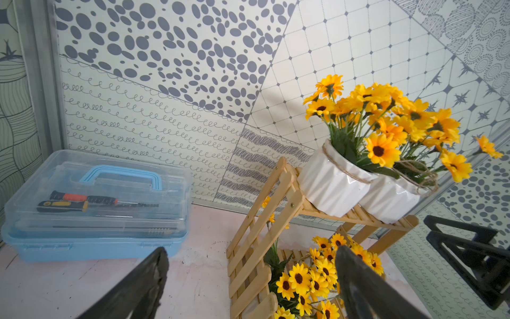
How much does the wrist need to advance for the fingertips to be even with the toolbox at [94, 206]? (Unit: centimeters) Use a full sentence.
The forward distance from the fingertips along the gripper's axis to the toolbox at [94, 206] is 18.5 cm.
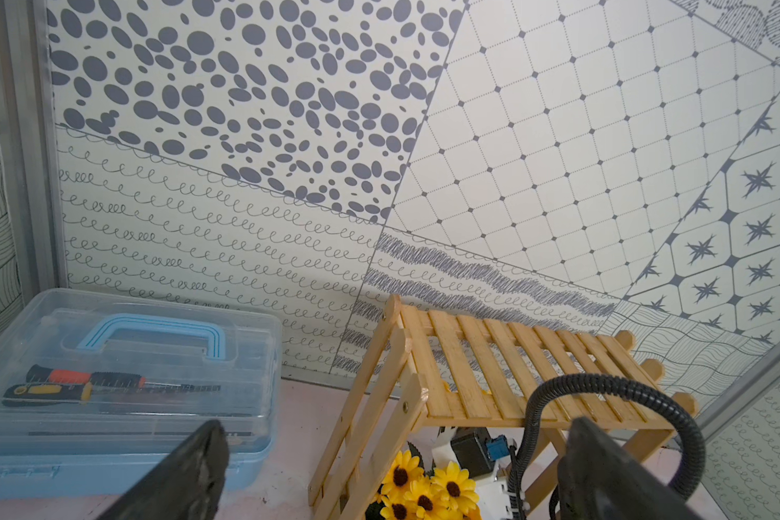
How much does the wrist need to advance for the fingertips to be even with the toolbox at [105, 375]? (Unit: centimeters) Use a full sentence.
The forward distance from the fingertips along the gripper's axis to the toolbox at [105, 375] is 19.9 cm.
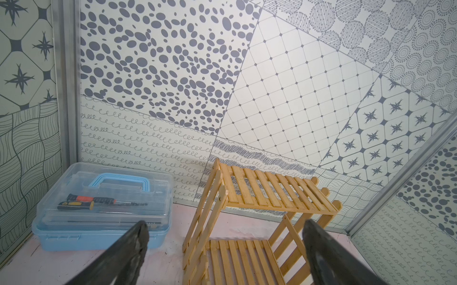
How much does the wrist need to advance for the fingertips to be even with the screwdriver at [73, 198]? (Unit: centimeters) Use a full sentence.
The forward distance from the fingertips along the gripper's axis to the screwdriver at [73, 198] is 20.4 cm.
